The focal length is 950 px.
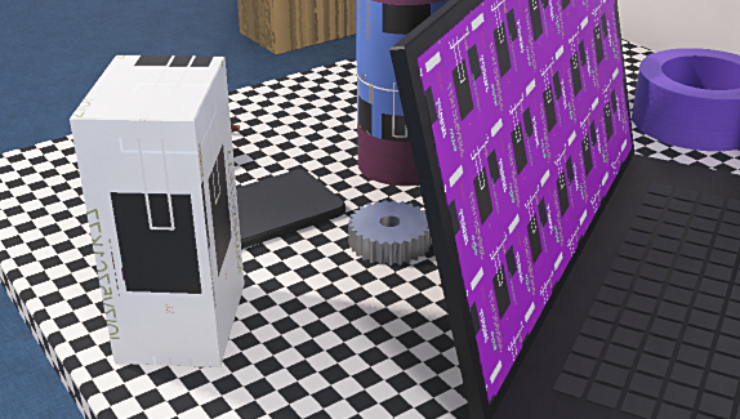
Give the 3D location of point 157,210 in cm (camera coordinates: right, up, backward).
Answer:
(-11.6, -0.1, -51.6)

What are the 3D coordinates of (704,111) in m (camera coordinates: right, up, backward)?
(0.277, 0.081, -0.795)

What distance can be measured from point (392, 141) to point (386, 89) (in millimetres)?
43

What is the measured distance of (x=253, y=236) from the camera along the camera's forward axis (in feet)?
2.245

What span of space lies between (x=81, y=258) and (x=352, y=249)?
0.194 metres

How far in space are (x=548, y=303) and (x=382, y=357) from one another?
0.364 ft

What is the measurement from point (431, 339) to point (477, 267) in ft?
0.367

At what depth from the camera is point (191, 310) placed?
1.805ft

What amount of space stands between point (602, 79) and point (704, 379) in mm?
245

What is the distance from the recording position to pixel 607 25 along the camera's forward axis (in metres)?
0.709

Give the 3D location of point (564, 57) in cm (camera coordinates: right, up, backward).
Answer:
(12.6, 9.9, -62.0)

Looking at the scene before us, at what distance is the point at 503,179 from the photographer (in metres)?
0.529

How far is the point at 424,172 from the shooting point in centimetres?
45.2

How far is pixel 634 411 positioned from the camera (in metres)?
0.523

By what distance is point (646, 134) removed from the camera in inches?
33.04

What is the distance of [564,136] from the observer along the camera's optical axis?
62.2 centimetres

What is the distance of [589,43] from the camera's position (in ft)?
2.195
